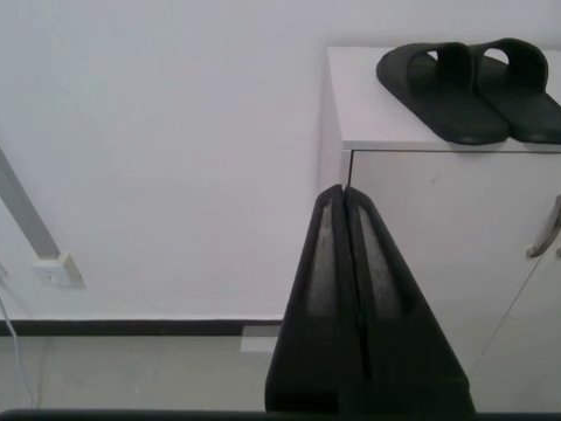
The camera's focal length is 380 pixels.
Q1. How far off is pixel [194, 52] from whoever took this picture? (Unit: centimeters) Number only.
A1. 50.2

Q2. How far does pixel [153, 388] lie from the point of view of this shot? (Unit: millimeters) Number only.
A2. 825

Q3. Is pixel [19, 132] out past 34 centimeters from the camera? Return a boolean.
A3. true

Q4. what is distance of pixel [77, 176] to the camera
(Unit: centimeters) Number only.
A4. 62.9

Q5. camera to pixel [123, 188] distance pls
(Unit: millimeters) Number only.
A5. 643

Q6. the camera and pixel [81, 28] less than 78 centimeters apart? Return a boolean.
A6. true

